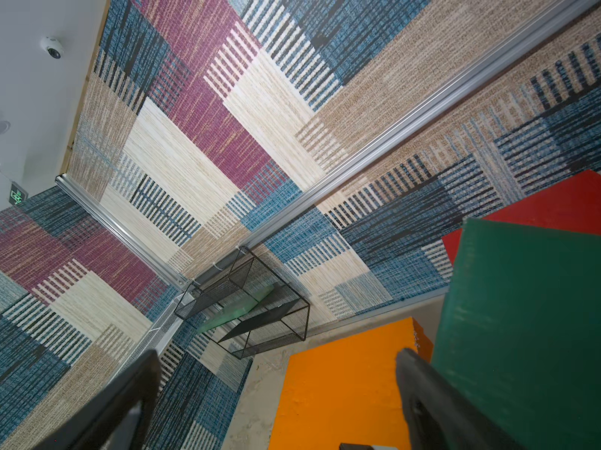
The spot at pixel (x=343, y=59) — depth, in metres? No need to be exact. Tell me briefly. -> The depth is 0.47 m.
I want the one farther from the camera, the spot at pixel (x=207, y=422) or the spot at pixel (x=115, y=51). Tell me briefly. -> The spot at pixel (x=207, y=422).
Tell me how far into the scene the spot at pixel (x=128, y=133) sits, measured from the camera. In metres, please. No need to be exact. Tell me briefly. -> Its depth is about 0.65 m.
